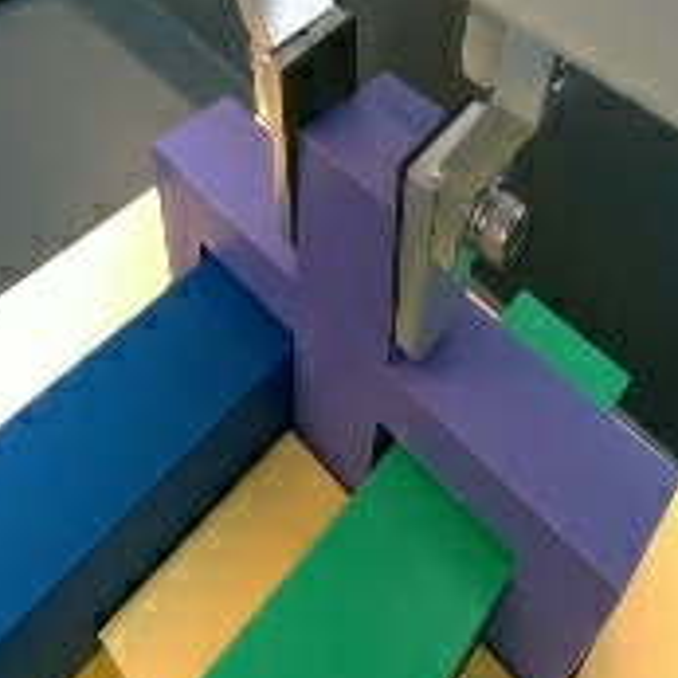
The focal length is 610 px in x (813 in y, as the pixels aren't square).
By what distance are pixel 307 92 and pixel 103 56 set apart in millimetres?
292

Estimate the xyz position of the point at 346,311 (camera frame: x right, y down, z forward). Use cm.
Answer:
(0.2, -0.5, 14.9)

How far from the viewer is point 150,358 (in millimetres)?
166

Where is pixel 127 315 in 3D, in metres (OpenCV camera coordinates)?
(-0.072, -0.006, 0.208)

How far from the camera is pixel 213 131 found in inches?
7.52

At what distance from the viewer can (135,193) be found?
318 millimetres

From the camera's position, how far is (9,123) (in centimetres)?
33.7

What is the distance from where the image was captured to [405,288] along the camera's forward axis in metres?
0.13

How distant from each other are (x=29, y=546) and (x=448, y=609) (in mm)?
97

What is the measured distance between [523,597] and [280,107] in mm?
101

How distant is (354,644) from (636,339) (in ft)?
0.62

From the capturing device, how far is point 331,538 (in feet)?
0.47

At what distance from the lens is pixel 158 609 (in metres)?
0.16

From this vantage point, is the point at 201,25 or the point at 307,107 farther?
the point at 201,25

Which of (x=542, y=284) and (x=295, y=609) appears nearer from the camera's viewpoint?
(x=295, y=609)

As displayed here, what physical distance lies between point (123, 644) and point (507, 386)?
0.11 m

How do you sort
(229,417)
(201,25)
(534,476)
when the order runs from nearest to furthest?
(534,476) → (229,417) → (201,25)

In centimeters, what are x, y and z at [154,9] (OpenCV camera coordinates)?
(-12.0, -16.1, 40.7)

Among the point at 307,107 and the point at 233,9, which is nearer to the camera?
the point at 307,107

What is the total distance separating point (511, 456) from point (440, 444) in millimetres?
17

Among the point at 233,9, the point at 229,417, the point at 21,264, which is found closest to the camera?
the point at 229,417

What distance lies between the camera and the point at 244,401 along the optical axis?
0.539ft

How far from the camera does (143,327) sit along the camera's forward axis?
0.560 ft
